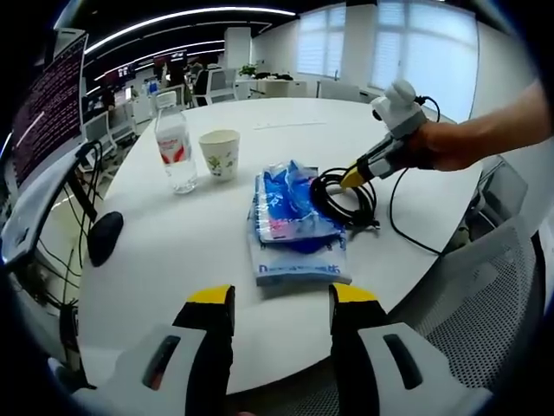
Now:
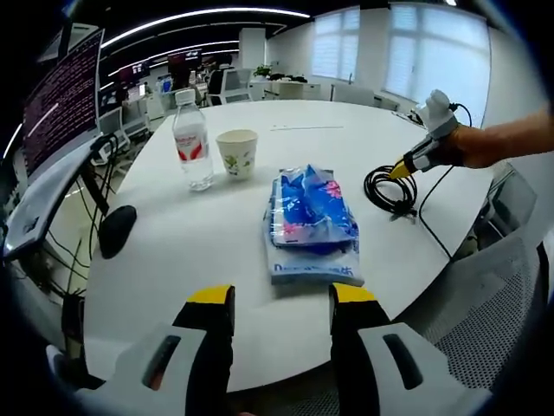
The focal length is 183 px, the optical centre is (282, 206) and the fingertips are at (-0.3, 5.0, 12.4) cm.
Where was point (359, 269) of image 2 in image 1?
[346, 266]
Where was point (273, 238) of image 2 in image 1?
[259, 235]
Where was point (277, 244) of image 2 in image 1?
[264, 241]
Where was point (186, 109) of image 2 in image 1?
[167, 112]
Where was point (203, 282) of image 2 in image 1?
[194, 284]
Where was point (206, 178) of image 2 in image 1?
[190, 180]
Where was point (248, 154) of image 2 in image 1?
[230, 154]
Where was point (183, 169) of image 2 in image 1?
[167, 172]
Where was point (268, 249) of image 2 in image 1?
[253, 250]
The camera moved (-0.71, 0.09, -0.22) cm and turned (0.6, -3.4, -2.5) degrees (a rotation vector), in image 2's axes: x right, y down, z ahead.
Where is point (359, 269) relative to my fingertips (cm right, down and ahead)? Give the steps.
In image 1: (346, 266)
Lens distortion: too large to triangulate
Depth by eye ~ 19.5 cm
Right of the camera ~ 9.2 cm
Down from the camera ~ 7.4 cm
From the fingertips = (right, down, depth) - fingertips = (9.2, 7.4, 19.5) - (-0.3, 5.0, 12.4) = (9.5, 2.4, 7.1) cm
Between the fingers? no
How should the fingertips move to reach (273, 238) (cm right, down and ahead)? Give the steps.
In image 1: (259, 235)
Lens distortion: small
With the camera's turn undone = (259, 235) rotated by (-0.6, 3.4, 2.5) degrees = (269, 236)
Disparity in x = 269 - 273 = -4 px, too small to triangulate
Depth by eye ~ 21.2 cm
Right of the camera = (x - centre x) * depth / focal length = (273 - 282) * 21.2 / 183 = -1.0 cm
Down from the camera = (y - centre y) * depth / focal length = (238 - 206) * 21.2 / 183 = 3.7 cm
From the fingertips = (right, down, depth) - fingertips = (-1.0, 3.7, 21.2) - (-0.3, 5.0, 12.4) = (-0.7, -1.3, 8.8) cm
Between the fingers? no
